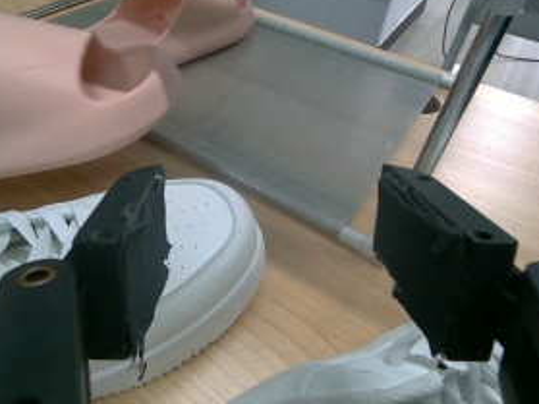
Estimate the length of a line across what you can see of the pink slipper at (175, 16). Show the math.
Real size ≈ 14.1 cm
Endpoints: (121, 4), (247, 34)
Apparent size = √((247 − 121)² + (34 − 4)²) = 130 px
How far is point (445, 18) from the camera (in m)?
2.170
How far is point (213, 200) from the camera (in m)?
0.230
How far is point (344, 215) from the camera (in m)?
0.297
